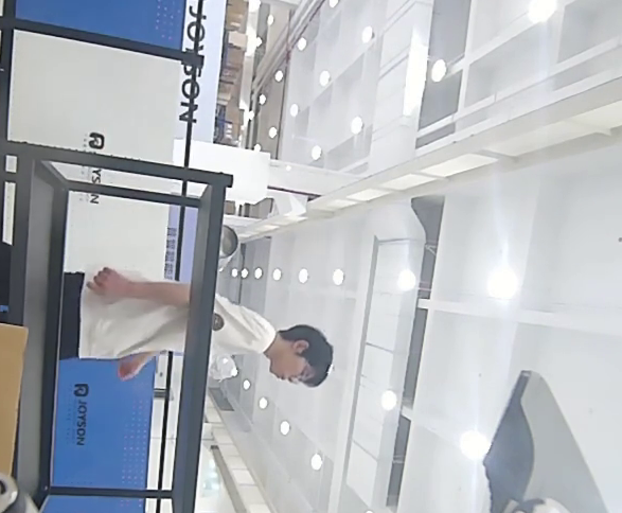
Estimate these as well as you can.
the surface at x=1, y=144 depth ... 854 mm
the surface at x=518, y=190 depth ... 4745 mm
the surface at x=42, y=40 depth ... 2868 mm
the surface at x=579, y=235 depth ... 4402 mm
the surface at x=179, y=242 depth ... 3082 mm
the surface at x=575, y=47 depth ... 4263 mm
